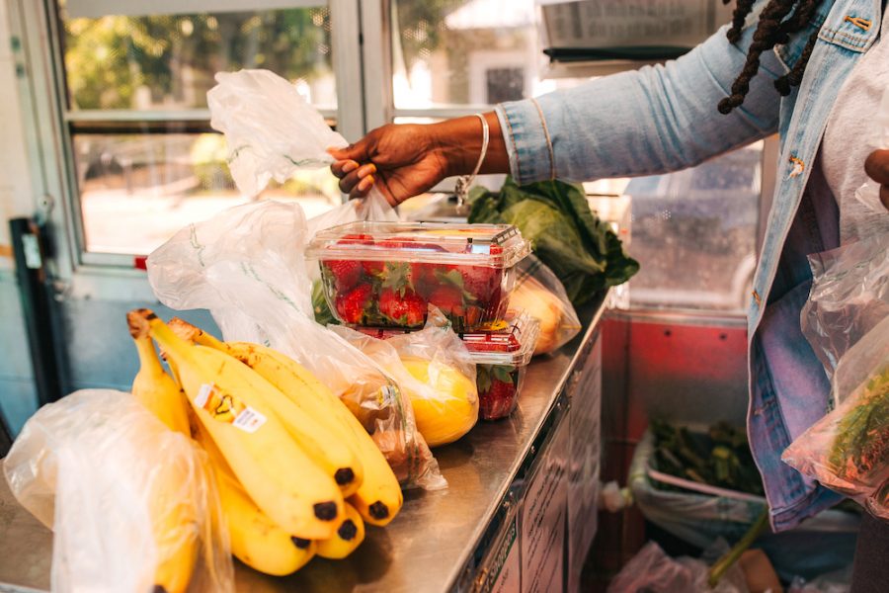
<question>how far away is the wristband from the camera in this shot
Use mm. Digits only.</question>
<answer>1147</answer>
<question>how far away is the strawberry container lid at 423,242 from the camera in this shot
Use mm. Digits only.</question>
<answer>931</answer>
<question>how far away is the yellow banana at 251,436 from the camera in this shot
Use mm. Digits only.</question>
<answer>713</answer>
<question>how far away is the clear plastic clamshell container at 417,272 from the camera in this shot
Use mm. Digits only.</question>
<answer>914</answer>
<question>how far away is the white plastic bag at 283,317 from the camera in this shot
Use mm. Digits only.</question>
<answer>857</answer>
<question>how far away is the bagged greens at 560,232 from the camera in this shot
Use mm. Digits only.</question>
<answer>1184</answer>
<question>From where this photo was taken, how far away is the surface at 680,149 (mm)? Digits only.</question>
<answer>1116</answer>
